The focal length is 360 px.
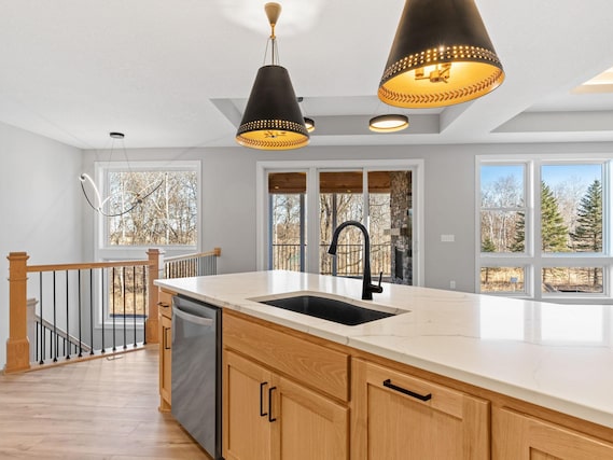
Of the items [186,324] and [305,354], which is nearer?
[305,354]

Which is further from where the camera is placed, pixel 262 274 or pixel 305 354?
pixel 262 274

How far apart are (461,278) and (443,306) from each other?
3.89 meters

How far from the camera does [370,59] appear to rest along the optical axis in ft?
8.50

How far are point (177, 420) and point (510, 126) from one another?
4.63 m

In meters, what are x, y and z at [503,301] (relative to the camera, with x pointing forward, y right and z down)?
(1.63, 0.90, 0.32)

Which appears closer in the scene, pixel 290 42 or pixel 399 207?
pixel 290 42

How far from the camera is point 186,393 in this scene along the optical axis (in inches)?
77.9

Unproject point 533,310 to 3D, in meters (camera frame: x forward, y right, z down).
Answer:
(1.45, 0.92, 0.33)

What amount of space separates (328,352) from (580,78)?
306 cm

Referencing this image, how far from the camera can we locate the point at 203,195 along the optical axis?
5344 millimetres

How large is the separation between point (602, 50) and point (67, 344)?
6294 mm

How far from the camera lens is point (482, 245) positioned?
16.8 feet

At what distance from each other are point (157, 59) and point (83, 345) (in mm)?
4340

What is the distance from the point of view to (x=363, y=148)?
5139 millimetres

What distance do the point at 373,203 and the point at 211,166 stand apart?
2445 millimetres

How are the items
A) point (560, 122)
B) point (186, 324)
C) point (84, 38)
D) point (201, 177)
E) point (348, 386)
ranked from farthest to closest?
point (201, 177) → point (560, 122) → point (84, 38) → point (186, 324) → point (348, 386)

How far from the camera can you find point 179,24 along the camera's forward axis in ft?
7.01

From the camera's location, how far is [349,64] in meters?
2.66

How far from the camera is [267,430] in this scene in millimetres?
1454

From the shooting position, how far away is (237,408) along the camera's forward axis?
1.62 m

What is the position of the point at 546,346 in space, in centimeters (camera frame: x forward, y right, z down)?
(101, 68, 33)

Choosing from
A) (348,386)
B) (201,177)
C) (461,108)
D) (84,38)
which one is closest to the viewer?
(348,386)
